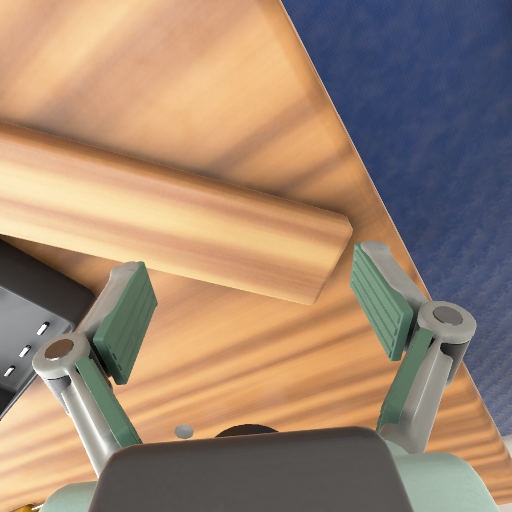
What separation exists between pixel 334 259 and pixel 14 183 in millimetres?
198

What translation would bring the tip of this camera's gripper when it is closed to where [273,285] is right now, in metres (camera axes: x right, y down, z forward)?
(0.014, 0.011, 0.077)

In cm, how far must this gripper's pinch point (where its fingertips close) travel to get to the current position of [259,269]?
7.0

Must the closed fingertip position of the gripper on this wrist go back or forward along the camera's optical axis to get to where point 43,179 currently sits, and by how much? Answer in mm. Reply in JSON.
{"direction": "forward", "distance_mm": 39}

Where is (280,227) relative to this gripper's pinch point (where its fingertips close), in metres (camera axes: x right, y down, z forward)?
(0.017, -0.027, 0.051)

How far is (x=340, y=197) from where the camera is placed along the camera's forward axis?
19.9 cm

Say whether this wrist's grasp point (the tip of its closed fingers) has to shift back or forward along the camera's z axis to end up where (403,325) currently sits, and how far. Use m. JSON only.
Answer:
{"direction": "back", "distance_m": 0.039}

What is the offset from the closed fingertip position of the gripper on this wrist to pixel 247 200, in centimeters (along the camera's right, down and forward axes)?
(-0.3, -4.2, 4.5)

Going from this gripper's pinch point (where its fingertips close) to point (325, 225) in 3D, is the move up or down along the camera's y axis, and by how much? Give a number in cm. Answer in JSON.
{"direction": "up", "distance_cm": 2.8}

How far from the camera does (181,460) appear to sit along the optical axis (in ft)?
0.105

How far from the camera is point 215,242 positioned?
7.69 inches

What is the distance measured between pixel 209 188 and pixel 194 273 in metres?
0.062

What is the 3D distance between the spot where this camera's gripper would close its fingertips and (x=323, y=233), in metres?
0.072

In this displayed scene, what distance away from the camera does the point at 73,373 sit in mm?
85

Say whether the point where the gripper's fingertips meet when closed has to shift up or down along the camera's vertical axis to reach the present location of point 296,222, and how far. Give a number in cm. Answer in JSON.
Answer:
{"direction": "up", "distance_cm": 3.0}

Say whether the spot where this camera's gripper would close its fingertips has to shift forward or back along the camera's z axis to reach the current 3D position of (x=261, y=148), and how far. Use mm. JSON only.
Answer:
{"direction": "forward", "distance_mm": 47}

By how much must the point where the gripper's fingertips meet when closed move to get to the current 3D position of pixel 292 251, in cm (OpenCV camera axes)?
(2.5, -1.2, 6.1)

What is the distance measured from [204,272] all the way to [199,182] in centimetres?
6.2

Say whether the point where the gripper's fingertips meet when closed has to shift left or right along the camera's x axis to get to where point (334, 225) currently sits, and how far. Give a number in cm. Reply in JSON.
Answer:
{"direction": "right", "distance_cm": 5.0}

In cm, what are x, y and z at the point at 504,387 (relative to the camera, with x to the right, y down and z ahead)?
(111.2, 58.8, 136.6)
